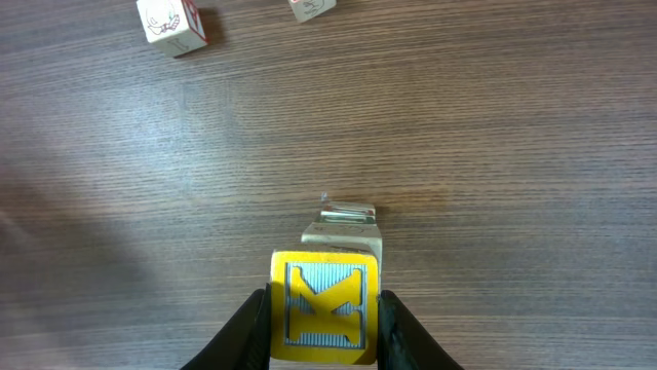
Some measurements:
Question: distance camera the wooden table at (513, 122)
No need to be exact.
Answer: Depth: 23 centimeters.

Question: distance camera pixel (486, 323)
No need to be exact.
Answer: Depth: 24 centimeters.

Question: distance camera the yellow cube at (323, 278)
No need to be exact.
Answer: Depth: 9 centimeters.

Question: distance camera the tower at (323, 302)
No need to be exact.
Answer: Depth: 9 centimeters.

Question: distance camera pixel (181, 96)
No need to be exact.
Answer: Depth: 25 centimeters.

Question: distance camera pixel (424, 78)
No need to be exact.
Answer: Depth: 24 centimeters.

